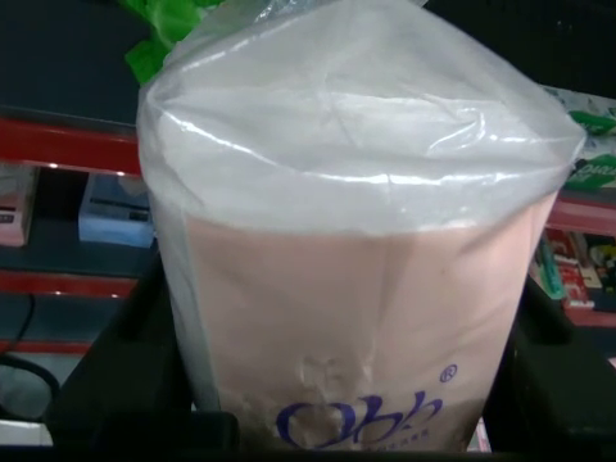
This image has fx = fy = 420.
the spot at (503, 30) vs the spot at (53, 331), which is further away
spot at (53, 331)
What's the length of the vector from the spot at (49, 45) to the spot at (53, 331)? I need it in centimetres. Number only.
83.7
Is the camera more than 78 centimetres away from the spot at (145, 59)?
No.
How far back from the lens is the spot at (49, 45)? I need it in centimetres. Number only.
35.5
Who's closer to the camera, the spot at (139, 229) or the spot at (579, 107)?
spot at (579, 107)
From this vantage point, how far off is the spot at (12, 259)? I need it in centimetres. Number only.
65.8
